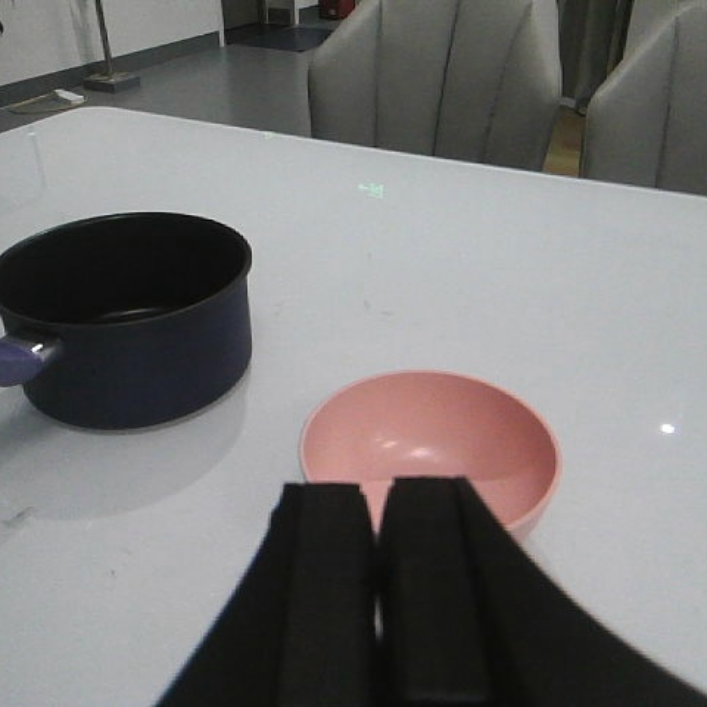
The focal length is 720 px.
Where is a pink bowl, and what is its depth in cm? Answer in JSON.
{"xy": [408, 423], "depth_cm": 43.8}
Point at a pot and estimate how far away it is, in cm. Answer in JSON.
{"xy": [122, 308], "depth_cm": 58.1}
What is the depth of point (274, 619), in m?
0.080
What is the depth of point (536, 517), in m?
0.334
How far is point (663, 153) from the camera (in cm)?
120.5
